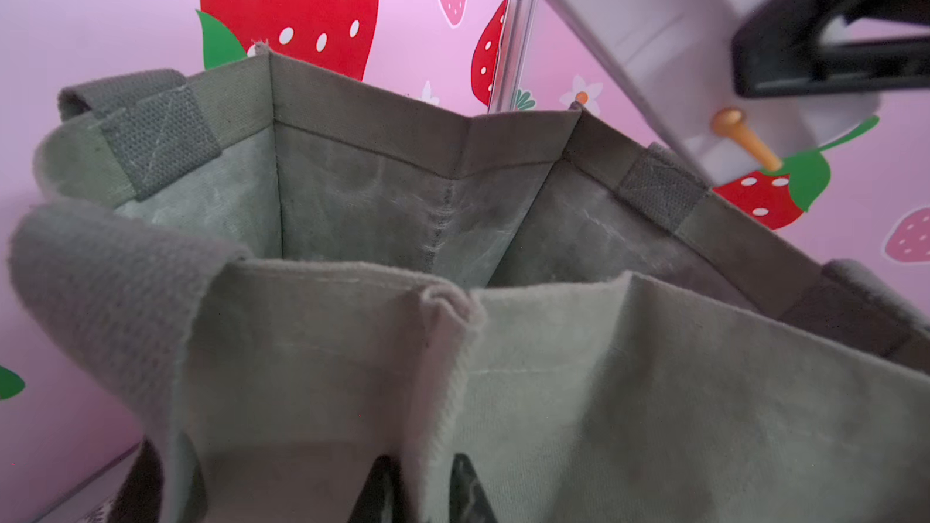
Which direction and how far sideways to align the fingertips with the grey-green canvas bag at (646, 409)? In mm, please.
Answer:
right 59
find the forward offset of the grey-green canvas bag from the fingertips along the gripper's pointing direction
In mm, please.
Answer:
14
